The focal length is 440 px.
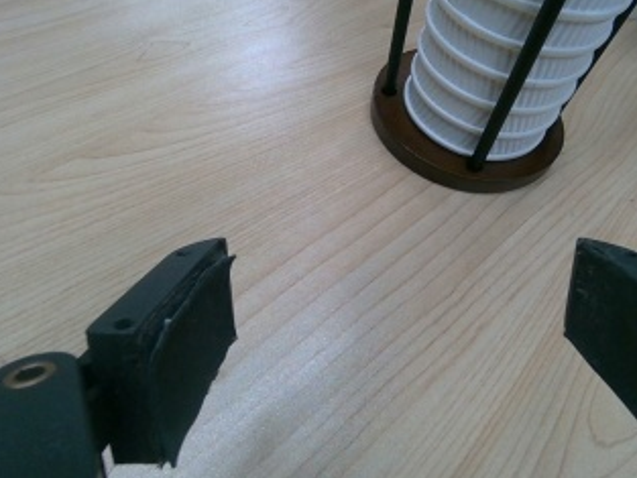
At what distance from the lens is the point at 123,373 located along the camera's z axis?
0.210 ft

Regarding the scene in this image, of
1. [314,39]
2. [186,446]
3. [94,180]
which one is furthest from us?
[314,39]

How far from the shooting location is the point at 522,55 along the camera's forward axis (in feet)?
0.52

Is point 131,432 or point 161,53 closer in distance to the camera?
point 131,432

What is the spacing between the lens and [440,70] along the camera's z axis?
7.60 inches

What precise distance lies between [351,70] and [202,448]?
0.21 m

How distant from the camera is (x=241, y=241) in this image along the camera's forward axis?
0.636 feet

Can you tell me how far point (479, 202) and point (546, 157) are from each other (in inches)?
1.80

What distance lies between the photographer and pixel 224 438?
0.15 metres

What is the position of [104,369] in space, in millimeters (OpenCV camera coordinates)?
(-30, 18, 65)

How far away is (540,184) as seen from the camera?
8.84 inches

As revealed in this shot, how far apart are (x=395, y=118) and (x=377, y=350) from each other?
12.1 cm

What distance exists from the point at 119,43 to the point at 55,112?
61mm

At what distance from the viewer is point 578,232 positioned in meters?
0.21

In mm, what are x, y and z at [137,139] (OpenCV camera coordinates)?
(-87, -48, 222)

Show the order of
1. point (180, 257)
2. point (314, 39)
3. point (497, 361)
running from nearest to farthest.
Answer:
point (180, 257)
point (497, 361)
point (314, 39)

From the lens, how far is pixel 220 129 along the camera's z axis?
22.9cm

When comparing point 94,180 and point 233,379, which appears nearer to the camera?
point 233,379

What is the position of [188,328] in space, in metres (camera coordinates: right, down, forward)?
(-0.022, 0.015, 0.076)

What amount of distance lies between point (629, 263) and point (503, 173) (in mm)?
143

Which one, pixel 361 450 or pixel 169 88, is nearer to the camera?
pixel 361 450

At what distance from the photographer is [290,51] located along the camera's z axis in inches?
10.57

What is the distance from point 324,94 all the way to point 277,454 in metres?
0.18
